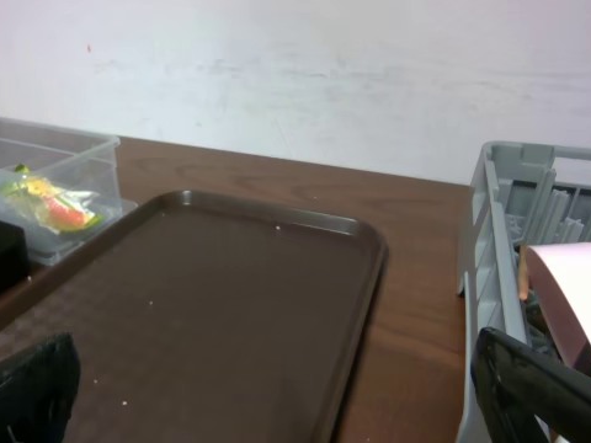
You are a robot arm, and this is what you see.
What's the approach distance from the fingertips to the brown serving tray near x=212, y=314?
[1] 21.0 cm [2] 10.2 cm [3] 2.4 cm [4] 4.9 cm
1
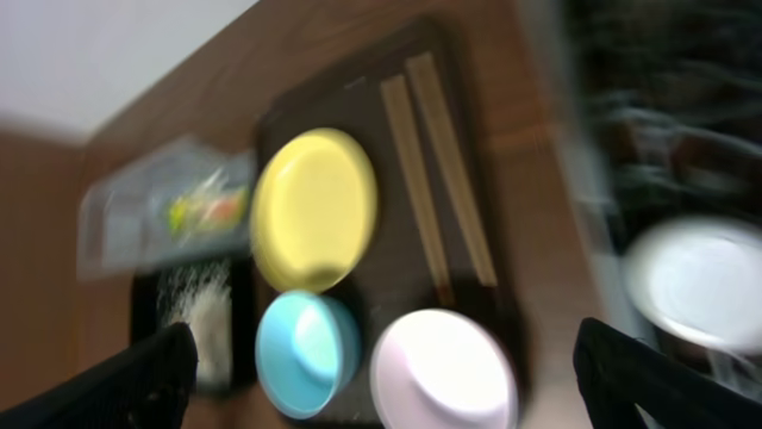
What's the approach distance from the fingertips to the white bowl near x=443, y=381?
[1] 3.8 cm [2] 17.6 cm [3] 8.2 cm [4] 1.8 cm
2
